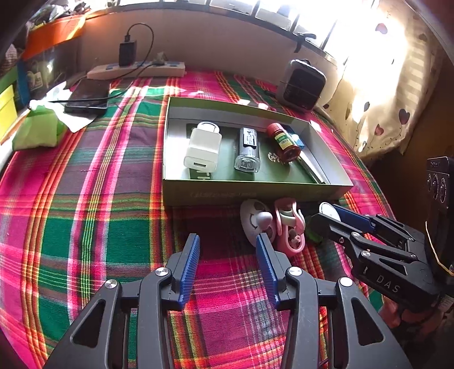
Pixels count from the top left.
Query: The white charger is where the pink-and-mint clip has to end up. Which way does it move, left or right?
Result: Left.
Query: which direction does the red-capped bottle need to be dragged to reach the white charger, right or left?
Result: Left.
Query: If the power strip were pushed to the green open box near (255, 193), would it move closer to the viewer or farther from the viewer?
Result: Closer.
Query: Horizontal position check: is the power strip right or left of the red-capped bottle in the image?
Result: Left.
Query: Tell me whether the grey-white round gadget has to head closer to the camera or farther from the camera to reach the power strip.
Result: Farther.
Query: Relative position in the image: is the power strip right or left of the grey-white round gadget?
Result: Left.
Query: The white charger wider than 20 mm? (Y/N)
Result: Y.
Query: Left or right: which way does the green open box near (255, 193) travel to reach the power strip in this shot?
Result: Left.
